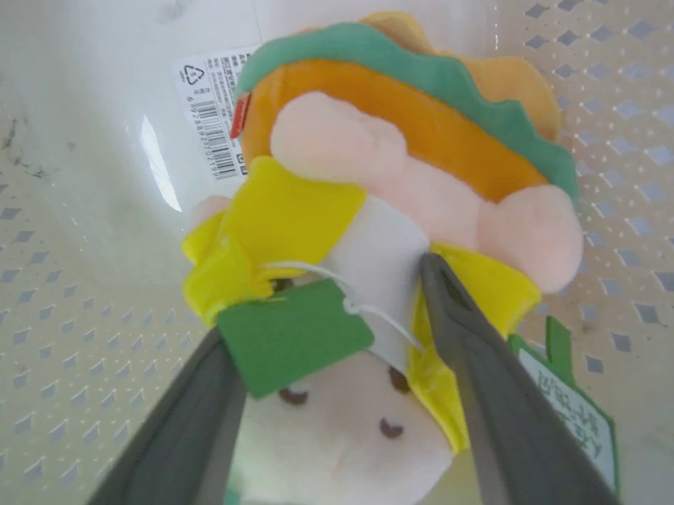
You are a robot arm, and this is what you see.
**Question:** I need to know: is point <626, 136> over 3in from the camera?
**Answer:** yes

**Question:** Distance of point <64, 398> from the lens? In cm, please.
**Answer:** roughly 15cm

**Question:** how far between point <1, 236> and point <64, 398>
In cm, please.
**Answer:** roughly 8cm

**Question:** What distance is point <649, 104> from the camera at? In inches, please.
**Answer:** roughly 4in

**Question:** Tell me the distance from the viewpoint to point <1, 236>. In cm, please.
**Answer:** roughly 16cm

